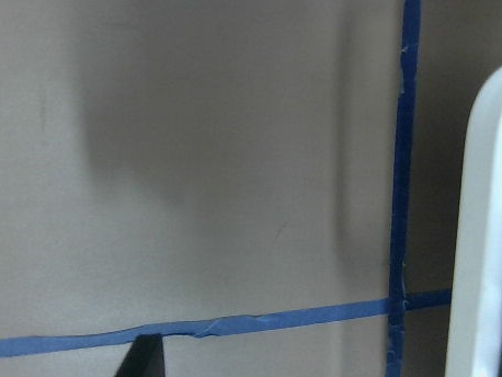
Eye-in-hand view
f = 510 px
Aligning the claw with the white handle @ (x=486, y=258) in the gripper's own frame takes 5.3 cm to the right and 2.7 cm up.
